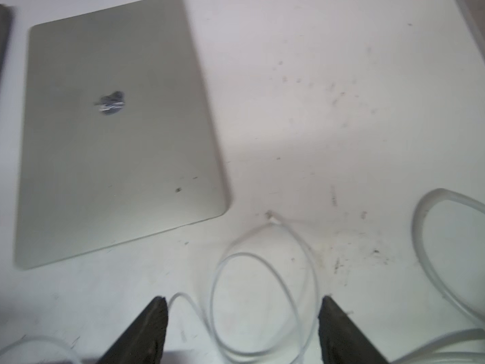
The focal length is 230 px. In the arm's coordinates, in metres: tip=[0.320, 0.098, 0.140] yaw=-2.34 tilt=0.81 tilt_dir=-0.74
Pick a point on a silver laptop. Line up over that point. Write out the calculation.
Silver laptop: pixel (120, 167)
Spot straight below the gripper: (244, 286)
Gap right in the image ≈ -0.134 m
Gap up in the image ≈ 0.111 m
Image right, in the arm's axes = (cos(yaw), sin(yaw)) = (cos(-2.34), sin(-2.34)) = (-0.696, -0.718)
Image up, in the arm's axes = (-sin(yaw), cos(yaw)) = (0.718, -0.696)
Move = gap right × image right + gap up × image up = -0.134 × (-0.696, -0.718) + 0.111 × (0.718, -0.696) = (0.173, 0.019) m
New position = tip + move = (0.320, 0.098) + (0.173, 0.019) = (0.493, 0.117) m
Length of the move = √(0.173² + 0.019²) = 0.174 m
Lined up before the move (within 0.02 m)? 0.174 ≥ 0.02, so no
